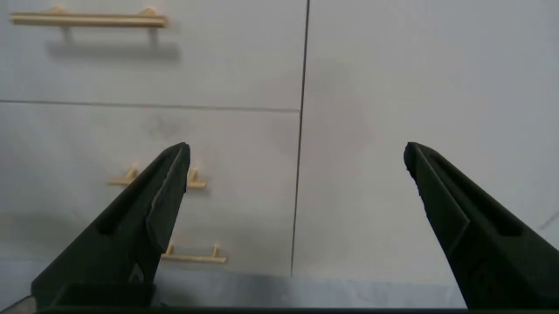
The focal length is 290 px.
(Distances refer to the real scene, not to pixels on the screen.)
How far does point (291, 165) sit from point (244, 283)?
0.467 meters

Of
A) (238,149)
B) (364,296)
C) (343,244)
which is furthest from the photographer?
(364,296)

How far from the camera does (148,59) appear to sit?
291mm

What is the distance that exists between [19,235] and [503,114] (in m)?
0.842

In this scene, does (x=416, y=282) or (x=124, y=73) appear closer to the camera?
(x=124, y=73)

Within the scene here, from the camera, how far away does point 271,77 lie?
11.77 inches

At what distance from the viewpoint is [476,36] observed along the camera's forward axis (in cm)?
25.9

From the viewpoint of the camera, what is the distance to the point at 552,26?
0.251m

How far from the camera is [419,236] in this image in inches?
20.01

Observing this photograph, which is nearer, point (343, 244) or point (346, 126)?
point (346, 126)

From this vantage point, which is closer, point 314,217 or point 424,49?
point 424,49

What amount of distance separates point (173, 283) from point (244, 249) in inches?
11.89

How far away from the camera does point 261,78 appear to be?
11.85 inches

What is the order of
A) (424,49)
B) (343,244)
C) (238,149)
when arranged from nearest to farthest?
1. (424,49)
2. (238,149)
3. (343,244)

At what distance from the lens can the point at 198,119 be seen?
0.341 meters

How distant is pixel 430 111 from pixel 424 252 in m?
0.349

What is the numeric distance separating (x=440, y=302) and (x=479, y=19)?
69.0 centimetres

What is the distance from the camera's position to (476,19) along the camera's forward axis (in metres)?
0.248

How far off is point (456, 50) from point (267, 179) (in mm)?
269

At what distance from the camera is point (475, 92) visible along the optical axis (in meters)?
0.302

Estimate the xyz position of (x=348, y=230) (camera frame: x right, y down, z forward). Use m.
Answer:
(0.124, 0.129, 0.495)

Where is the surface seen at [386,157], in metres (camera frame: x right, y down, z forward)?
(0.143, 0.001, 0.374)

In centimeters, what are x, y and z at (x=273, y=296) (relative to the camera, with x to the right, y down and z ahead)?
(-1.0, 34.7, 69.9)
